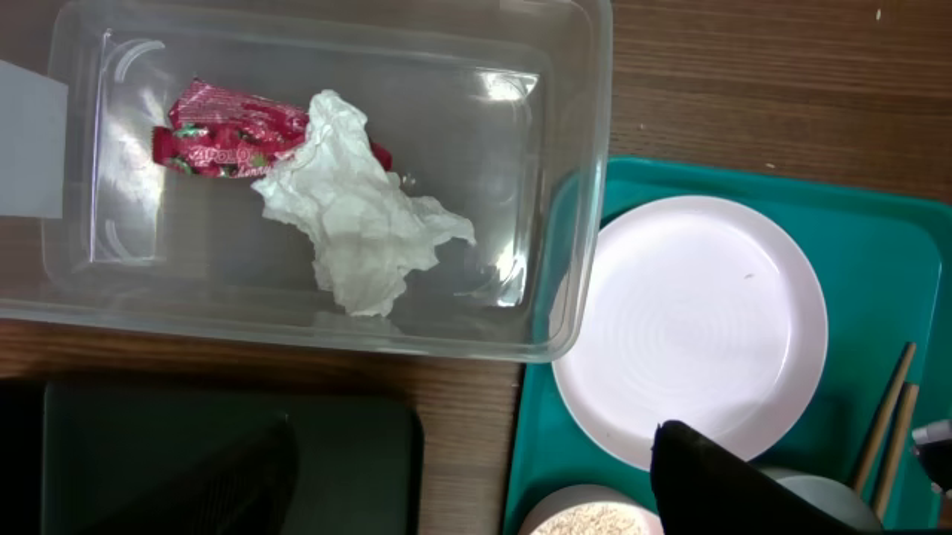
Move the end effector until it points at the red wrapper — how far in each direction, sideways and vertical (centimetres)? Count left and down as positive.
13.8, -2.2

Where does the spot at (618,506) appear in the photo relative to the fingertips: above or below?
below

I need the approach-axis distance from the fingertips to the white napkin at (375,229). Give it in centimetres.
19.4

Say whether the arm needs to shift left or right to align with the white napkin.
left

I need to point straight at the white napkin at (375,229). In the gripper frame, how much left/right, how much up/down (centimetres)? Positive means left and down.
5.9, 3.2

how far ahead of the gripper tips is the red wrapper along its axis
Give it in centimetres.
21.1

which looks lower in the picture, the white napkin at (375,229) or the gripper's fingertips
the gripper's fingertips

